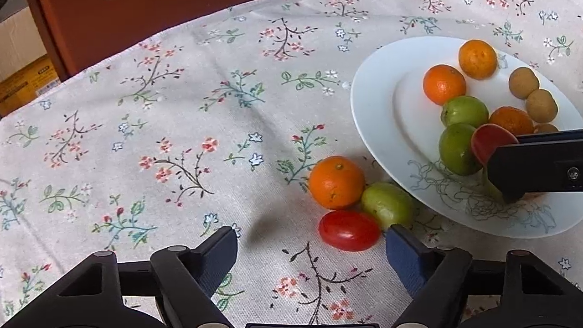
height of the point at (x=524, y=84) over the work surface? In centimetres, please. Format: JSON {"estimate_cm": 2.1}
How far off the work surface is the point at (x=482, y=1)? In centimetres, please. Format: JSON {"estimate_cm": 1.9}
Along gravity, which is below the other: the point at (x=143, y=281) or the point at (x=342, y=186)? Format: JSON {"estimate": "point at (x=342, y=186)"}
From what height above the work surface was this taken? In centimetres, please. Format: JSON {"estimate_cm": 16.6}
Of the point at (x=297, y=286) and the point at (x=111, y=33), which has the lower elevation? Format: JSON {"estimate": "point at (x=297, y=286)"}
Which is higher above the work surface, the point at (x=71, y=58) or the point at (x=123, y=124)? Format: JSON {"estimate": "point at (x=71, y=58)"}
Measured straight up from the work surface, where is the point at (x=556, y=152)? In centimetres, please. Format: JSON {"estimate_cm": 9.1}
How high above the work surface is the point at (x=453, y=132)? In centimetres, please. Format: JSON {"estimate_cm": 2.7}
